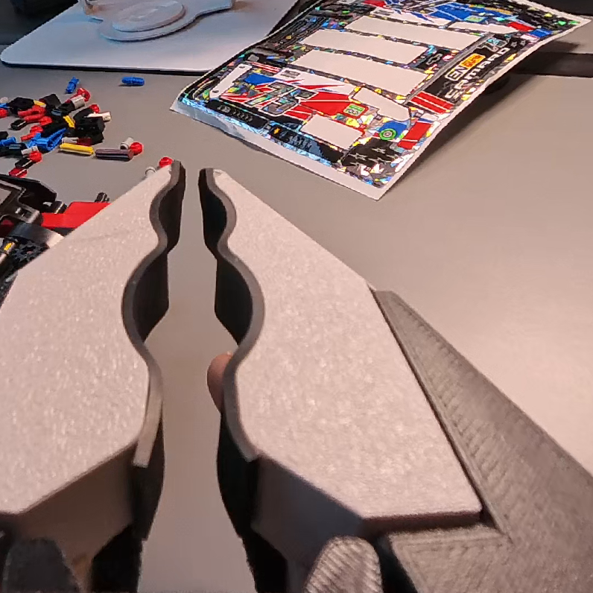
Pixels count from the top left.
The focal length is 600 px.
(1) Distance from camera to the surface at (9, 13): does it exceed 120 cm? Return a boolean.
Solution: false
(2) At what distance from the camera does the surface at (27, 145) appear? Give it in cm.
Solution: 33.8 cm
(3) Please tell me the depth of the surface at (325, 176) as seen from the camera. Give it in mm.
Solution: 300 mm
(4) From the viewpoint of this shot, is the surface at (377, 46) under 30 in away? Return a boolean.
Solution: true
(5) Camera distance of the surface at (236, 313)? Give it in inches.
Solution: 4.1 in
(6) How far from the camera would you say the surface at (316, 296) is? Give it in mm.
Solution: 96 mm
